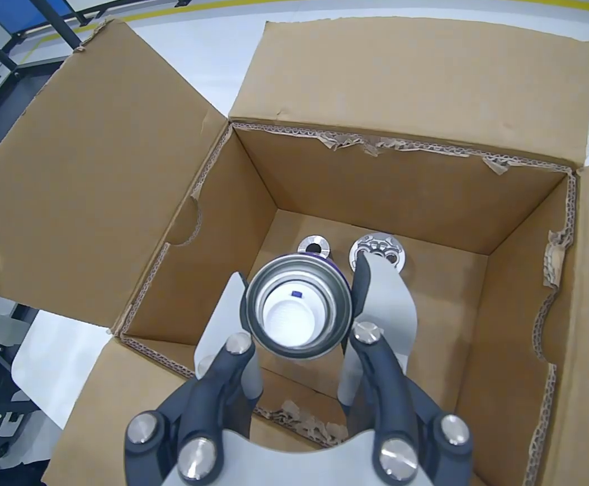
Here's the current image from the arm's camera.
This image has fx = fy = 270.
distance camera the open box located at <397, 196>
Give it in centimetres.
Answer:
I'd estimate 28.5cm.
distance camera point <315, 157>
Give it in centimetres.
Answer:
I'd estimate 28.7cm.
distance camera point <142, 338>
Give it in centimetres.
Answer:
I'd estimate 24.2cm.
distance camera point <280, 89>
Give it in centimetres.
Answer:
I'd estimate 28.0cm.
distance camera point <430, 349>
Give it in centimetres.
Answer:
I'd estimate 28.2cm.
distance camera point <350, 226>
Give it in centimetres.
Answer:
I'd estimate 37.4cm.
